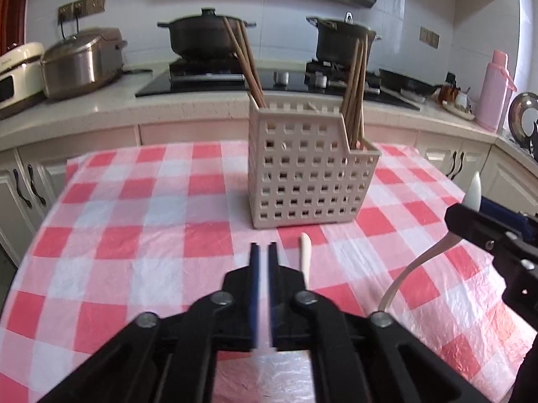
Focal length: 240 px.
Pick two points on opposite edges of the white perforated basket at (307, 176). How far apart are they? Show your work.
Physical size ≈ 15.7 cm
Opposite edges: (313, 223), (315, 99)
Size in pixels = √((315 - 313)² + (223 - 99)²) = 124 px
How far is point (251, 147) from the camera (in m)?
0.274
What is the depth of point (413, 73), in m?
1.078
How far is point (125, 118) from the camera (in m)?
0.406
